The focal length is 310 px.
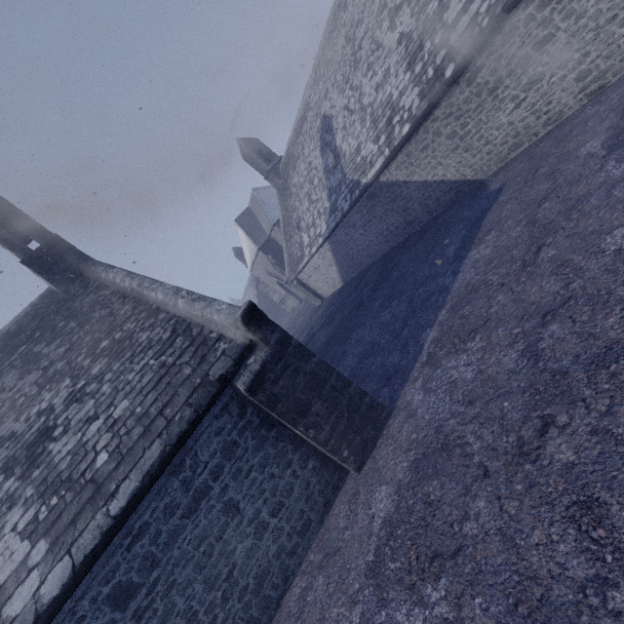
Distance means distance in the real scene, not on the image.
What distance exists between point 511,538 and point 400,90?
12042 mm

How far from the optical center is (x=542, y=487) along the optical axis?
2.85 metres

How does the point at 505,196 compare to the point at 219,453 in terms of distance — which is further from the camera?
the point at 505,196

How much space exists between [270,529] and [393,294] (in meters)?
7.42

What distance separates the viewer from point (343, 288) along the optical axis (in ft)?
65.1

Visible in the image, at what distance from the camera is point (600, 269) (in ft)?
12.8

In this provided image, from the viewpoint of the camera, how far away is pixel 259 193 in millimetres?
33625

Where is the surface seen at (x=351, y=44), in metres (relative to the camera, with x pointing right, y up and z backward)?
(1.67, 11.30, -13.17)

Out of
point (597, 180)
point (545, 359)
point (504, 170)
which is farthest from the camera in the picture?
point (504, 170)

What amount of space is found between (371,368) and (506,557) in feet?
17.0

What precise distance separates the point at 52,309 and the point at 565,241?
40.6 feet

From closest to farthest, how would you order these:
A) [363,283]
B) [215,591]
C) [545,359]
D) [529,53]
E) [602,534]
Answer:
[602,534] → [545,359] → [215,591] → [529,53] → [363,283]

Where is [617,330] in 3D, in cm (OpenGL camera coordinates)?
(314, -19, -321)

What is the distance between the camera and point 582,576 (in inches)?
88.7

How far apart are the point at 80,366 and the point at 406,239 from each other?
12512mm

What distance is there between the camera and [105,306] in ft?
26.6

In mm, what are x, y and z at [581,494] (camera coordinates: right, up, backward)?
(2219, -1505, -2568)

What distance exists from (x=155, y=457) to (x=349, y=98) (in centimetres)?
1497

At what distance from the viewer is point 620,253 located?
3791 millimetres

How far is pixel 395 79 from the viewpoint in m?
10.5

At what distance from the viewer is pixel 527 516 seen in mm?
2795

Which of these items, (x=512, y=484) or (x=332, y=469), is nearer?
(x=512, y=484)

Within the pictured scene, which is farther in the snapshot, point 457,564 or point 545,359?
point 545,359
